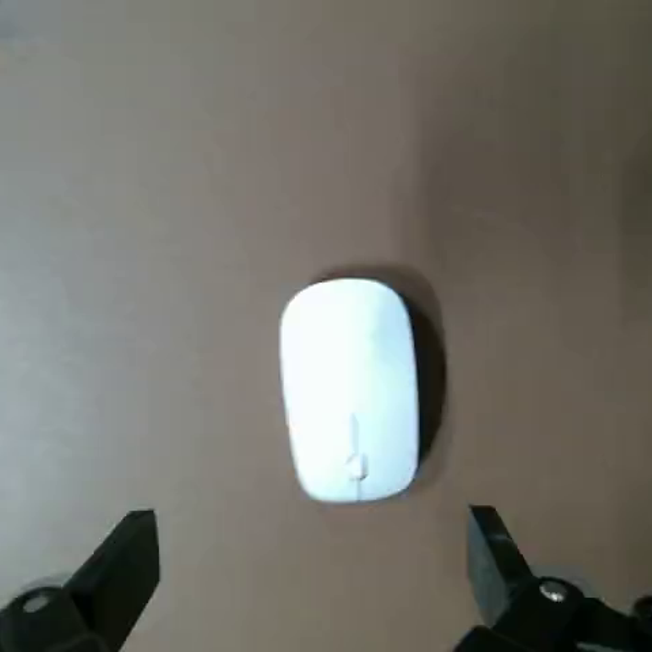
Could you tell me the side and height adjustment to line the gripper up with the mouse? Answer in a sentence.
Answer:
It needs 1.0 centimetres to the right and 3.5 centimetres up.
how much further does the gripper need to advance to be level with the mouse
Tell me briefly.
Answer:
Approximately 7.9 centimetres.
